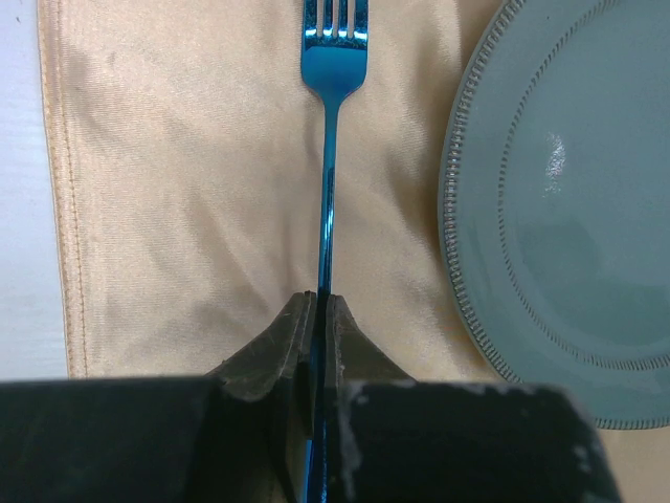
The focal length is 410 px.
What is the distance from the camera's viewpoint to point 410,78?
15.7 centimetres

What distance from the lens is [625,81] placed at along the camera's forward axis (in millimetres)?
168

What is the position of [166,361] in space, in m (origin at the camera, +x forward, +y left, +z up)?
(0.159, 0.067, -0.041)

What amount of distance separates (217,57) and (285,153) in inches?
1.59

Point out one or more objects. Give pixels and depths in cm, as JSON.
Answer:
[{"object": "teal plate", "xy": [565, 210], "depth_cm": 17.3}, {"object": "blue fork", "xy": [330, 178], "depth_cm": 14.7}]

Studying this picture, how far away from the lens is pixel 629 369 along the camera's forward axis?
190 mm

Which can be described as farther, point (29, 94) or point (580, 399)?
point (580, 399)

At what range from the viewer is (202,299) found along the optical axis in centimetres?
15.7

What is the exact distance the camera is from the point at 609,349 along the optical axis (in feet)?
0.62

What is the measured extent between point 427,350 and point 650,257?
0.371 ft

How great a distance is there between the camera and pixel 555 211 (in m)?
0.17

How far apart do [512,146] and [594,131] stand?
4.0 cm

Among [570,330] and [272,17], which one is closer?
[272,17]

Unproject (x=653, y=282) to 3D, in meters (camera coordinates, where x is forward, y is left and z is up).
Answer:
(0.190, -0.147, -0.013)

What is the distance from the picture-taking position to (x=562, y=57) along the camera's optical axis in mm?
158

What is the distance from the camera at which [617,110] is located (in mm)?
169

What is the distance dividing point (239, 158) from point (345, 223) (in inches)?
1.86

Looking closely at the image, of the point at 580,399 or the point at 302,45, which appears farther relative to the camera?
the point at 580,399
